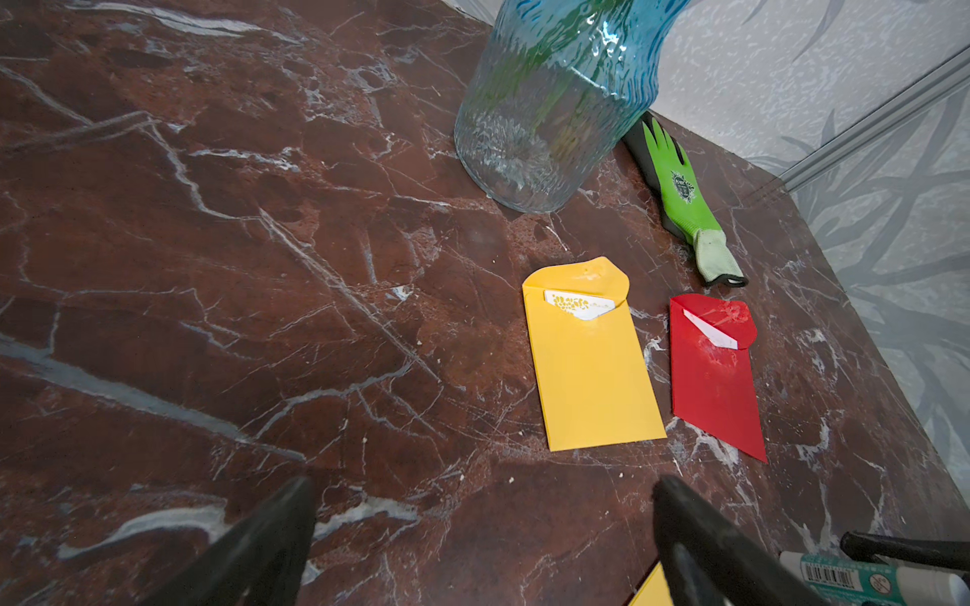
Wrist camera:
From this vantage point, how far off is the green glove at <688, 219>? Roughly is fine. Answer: Around 381 millimetres
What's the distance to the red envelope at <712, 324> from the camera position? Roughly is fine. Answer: Around 341 millimetres
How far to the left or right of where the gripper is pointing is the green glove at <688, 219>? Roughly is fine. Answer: Right 232 millimetres
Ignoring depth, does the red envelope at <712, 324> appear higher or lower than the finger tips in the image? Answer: Higher
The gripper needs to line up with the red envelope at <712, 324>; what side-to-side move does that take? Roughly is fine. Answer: Right 231 millimetres
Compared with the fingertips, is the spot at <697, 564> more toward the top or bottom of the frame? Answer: Bottom
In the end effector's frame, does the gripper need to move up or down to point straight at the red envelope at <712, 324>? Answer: Down
